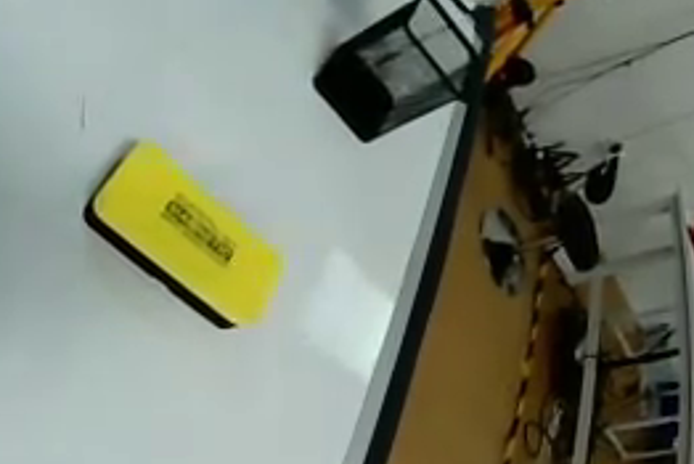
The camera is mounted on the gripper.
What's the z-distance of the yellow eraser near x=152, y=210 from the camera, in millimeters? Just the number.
279

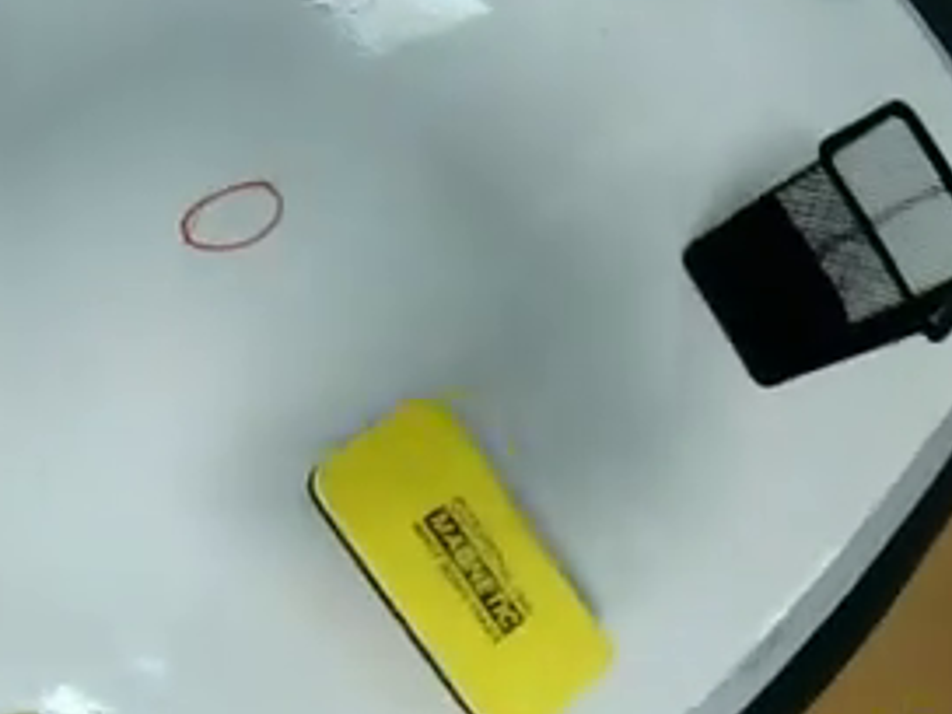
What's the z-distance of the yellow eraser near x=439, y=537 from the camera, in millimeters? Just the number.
225

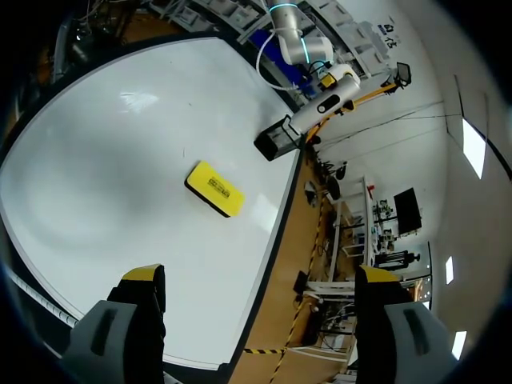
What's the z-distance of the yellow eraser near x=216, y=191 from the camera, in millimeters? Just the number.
290

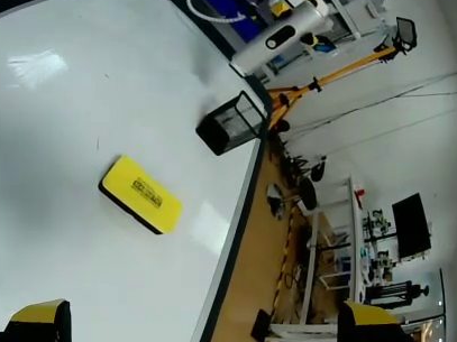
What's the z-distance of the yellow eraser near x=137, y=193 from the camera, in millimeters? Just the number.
285

